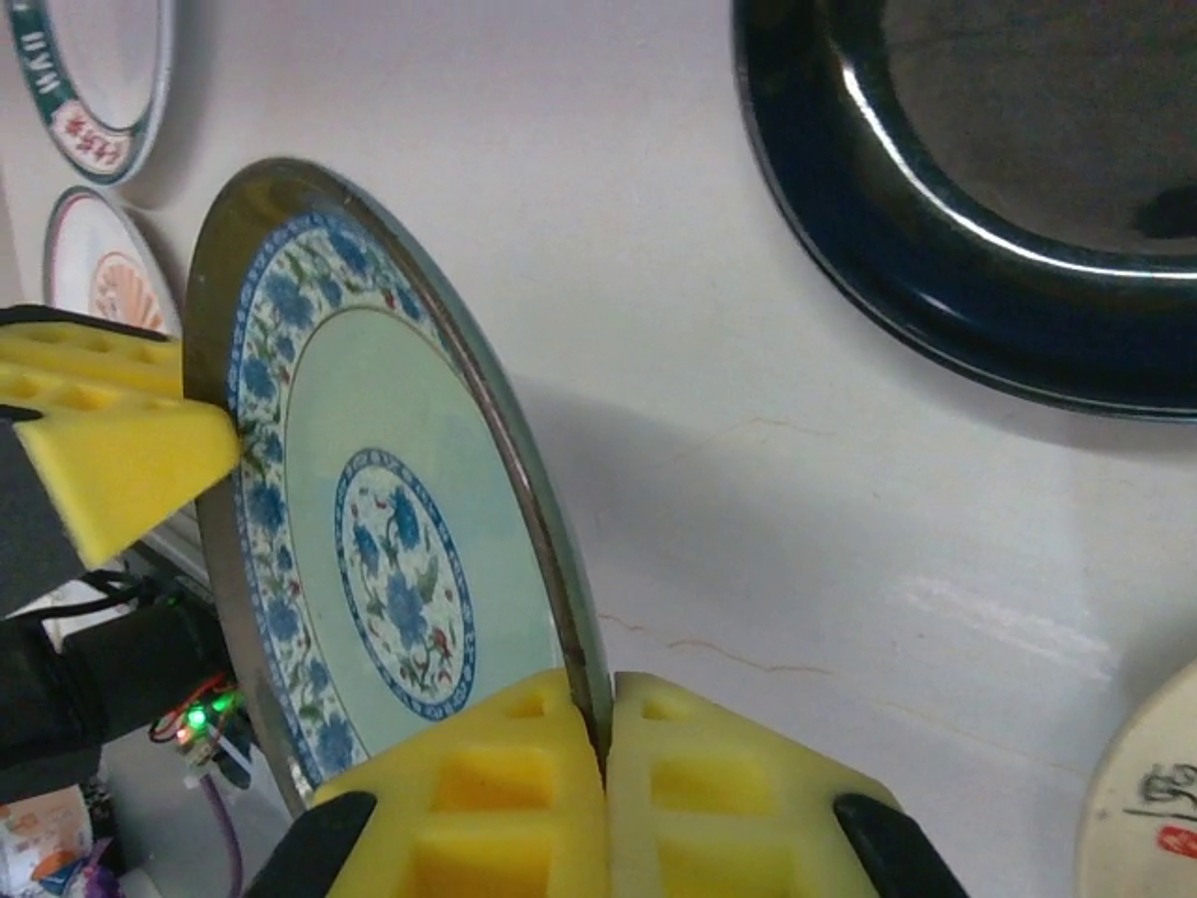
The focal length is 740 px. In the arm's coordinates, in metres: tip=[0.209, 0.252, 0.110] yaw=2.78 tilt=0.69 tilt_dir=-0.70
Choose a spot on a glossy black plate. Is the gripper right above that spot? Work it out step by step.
Glossy black plate: pixel (979, 159)
Spot straight below the gripper: (865, 514)
Error right in the image ≈ 0.017 m
Error up in the image ≈ 0.075 m
Image right, in the arm's axes = (cos(yaw), sin(yaw)) = (cos(2.78), sin(2.78)) = (-0.935, 0.354)
Image up, in the arm's axes = (-sin(yaw), cos(yaw)) = (-0.354, -0.935)
Move = error right × image right + error up × image up = 0.017 × (-0.935, 0.354) + 0.075 × (-0.354, -0.935) = (-0.042, -0.064) m
Goal = tip + move = (0.209, 0.252) + (-0.042, -0.064) = (0.167, 0.188) m
Distance to move = √((-0.042)² + (-0.064)²) = 0.077 m
Lined up (within 0.02 m)? 0.077 ≥ 0.02, so no
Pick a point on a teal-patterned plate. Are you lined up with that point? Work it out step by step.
Teal-patterned plate: pixel (397, 569)
Spot straight below the gripper: (865, 514)
Error right in the image ≈ -0.062 m
Error up in the image ≈ -0.002 m
Image right, in the arm's axes = (cos(yaw), sin(yaw)) = (cos(2.78), sin(2.78)) = (-0.935, 0.354)
Image up, in the arm's axes = (-sin(yaw), cos(yaw)) = (-0.354, -0.935)
Move = error right × image right + error up × image up = -0.062 × (-0.935, 0.354) + (-0.002) × (-0.354, -0.935) = (0.059, -0.020) m
Goal = tip + move = (0.209, 0.252) + (0.059, -0.020) = (0.268, 0.232) m
Distance to move = √(0.059² + (-0.020)²) = 0.062 m
Lined up (within 0.02 m)? 0.062 ≥ 0.02, so no
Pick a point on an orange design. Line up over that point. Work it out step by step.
Orange design: pixel (122, 298)
Spot straight below the gripper: (865, 514)
Error right in the image ≈ -0.398 m
Error up in the image ≈ 0.035 m
Image right, in the arm's axes = (cos(yaw), sin(yaw)) = (cos(2.78), sin(2.78)) = (-0.935, 0.354)
Image up, in the arm's axes = (-sin(yaw), cos(yaw)) = (-0.354, -0.935)
Move = error right × image right + error up × image up = -0.398 × (-0.935, 0.354) + 0.035 × (-0.354, -0.935) = (0.360, -0.174) m
Goal = tip + move = (0.209, 0.252) + (0.360, -0.174) = (0.569, 0.078) m
Distance to move = √(0.360² + (-0.174)²) = 0.400 m
Lined up already (within 0.02 m)? 0.400 ≥ 0.02, so no
